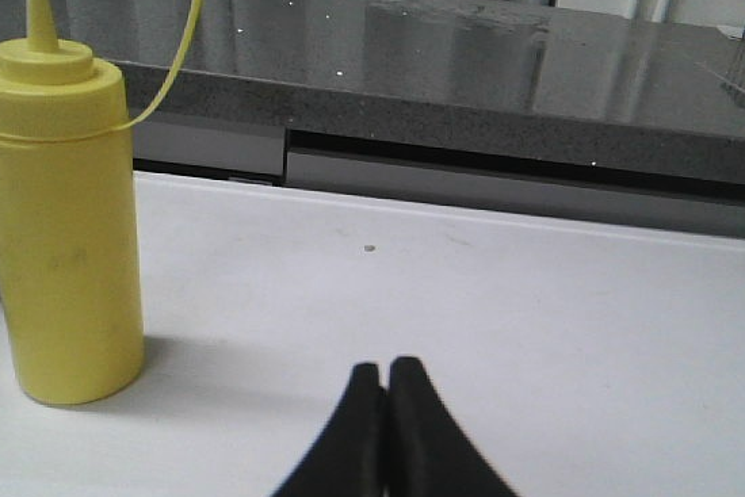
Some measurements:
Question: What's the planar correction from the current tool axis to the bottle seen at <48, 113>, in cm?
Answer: left: 13.9 centimetres, then up: 2.0 centimetres

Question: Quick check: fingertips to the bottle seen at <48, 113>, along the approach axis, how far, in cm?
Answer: around 16.9 centimetres

